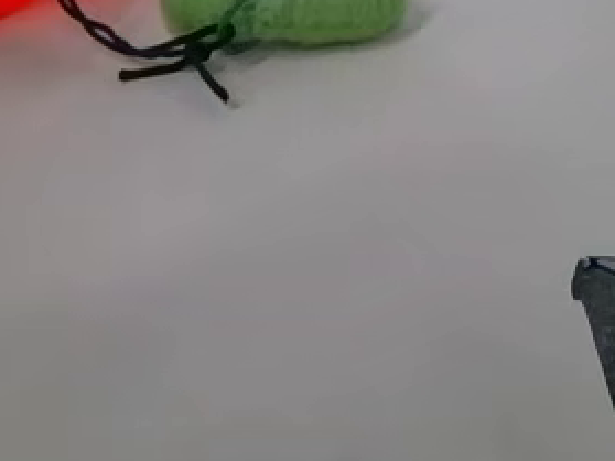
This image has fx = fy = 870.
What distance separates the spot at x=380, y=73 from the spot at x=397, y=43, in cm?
around 2.0 cm
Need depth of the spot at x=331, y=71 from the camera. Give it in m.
around 0.256 m
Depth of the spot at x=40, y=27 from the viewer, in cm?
around 30.4 cm
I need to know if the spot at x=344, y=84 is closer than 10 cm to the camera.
no
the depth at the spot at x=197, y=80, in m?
around 0.259 m
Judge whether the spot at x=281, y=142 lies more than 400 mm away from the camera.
no
